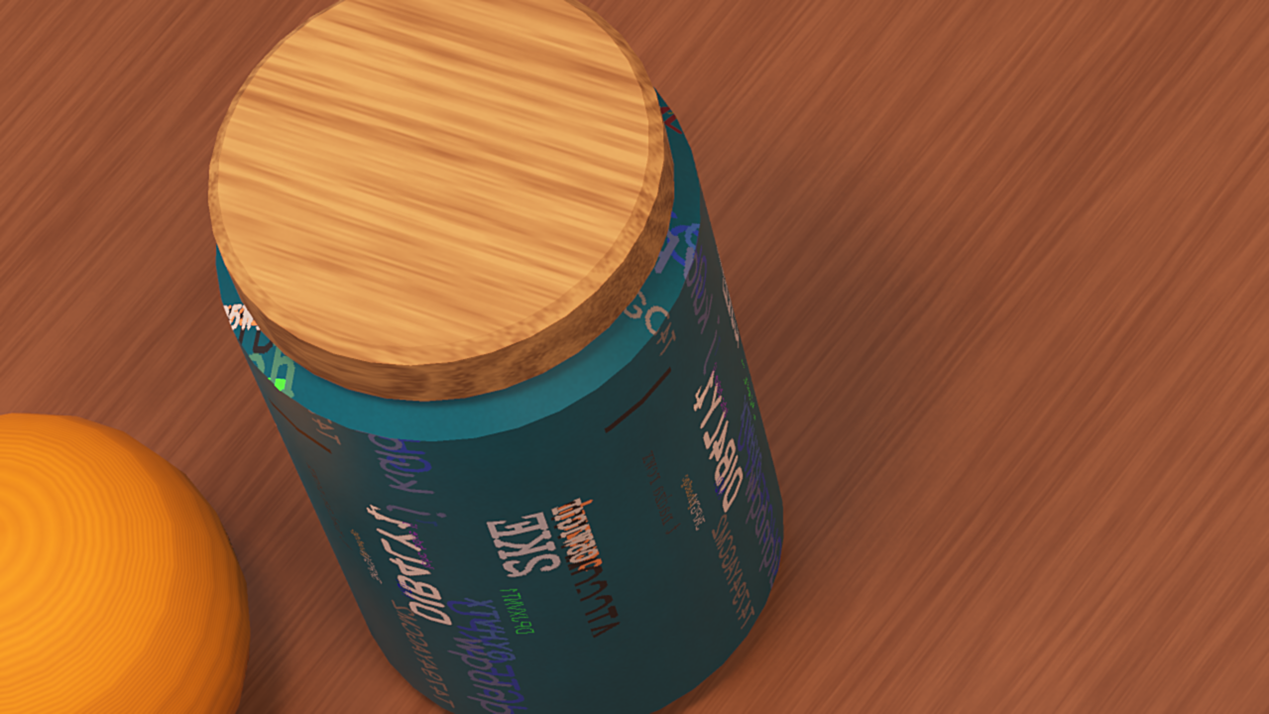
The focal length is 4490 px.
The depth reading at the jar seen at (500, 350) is 0.664 meters.
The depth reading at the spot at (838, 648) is 0.776 meters.
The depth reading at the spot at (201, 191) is 0.843 meters.
